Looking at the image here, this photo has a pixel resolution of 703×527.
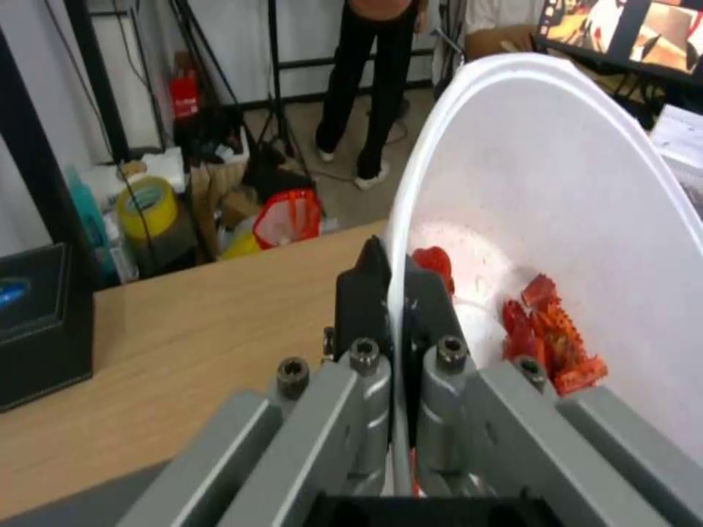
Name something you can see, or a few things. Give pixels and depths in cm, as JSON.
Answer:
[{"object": "shells", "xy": [552, 339], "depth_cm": 20.6}]

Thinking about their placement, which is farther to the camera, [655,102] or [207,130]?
[207,130]

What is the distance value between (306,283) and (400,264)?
493mm

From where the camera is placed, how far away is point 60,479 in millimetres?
404

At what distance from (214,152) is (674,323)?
199.0cm

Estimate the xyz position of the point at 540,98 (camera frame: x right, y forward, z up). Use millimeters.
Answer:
(100, 184, 67)

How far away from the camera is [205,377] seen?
0.491 m

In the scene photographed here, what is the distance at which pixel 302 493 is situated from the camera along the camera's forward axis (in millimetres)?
63

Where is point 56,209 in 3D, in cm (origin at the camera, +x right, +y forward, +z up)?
(-50.5, 60.0, 7.5)

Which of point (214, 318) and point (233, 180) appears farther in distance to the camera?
point (233, 180)

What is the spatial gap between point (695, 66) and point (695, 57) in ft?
0.057

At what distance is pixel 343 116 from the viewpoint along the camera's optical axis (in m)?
2.175

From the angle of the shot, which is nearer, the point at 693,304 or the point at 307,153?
the point at 693,304

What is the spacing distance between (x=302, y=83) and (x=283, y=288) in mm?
2456

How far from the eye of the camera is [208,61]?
2.367 metres

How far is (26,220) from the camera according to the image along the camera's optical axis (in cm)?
68.7

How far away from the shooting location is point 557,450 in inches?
2.61

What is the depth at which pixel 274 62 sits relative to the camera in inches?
69.43
